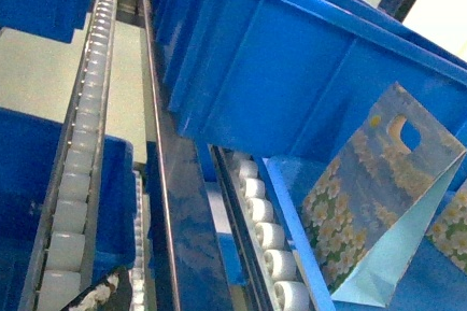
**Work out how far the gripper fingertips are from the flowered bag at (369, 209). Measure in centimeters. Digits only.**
25.2

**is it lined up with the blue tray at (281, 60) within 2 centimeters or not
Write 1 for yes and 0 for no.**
0

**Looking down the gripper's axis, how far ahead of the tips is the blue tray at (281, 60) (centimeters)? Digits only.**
33.2

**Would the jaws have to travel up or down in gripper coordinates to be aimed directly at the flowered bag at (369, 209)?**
down

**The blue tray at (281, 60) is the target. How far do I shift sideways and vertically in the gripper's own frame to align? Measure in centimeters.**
0.2 to the left, 4.1 down

